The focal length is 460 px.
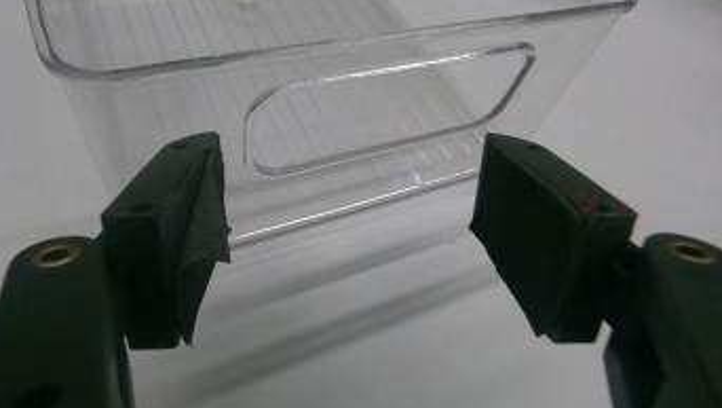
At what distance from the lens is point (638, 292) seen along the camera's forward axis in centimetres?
7.6

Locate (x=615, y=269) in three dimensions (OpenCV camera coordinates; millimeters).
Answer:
(43, 11, 81)

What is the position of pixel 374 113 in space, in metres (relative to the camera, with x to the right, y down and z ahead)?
(0.006, -0.040, 0.202)

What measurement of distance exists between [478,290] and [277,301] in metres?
0.071

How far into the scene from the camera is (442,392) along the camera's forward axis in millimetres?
143

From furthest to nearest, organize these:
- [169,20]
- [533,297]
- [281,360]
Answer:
[169,20], [281,360], [533,297]

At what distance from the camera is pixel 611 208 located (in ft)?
0.265

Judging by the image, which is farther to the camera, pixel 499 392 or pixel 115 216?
pixel 499 392

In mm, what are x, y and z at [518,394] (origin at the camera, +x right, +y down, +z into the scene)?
(49, 60, 148)

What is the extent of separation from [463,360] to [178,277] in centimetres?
10.4

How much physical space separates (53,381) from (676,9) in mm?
402

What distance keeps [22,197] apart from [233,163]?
0.289ft

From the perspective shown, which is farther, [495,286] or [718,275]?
[495,286]

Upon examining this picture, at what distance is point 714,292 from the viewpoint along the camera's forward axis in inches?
2.70

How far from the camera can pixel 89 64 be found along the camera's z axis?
184 millimetres

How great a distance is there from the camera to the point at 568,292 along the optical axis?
0.274 ft

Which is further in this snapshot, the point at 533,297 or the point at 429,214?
the point at 429,214

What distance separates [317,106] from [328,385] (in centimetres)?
11.3

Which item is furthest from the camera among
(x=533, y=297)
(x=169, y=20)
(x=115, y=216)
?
(x=169, y=20)

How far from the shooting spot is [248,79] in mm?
95

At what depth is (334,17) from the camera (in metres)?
0.236

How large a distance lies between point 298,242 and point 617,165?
0.154m

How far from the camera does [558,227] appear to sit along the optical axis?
0.278 ft
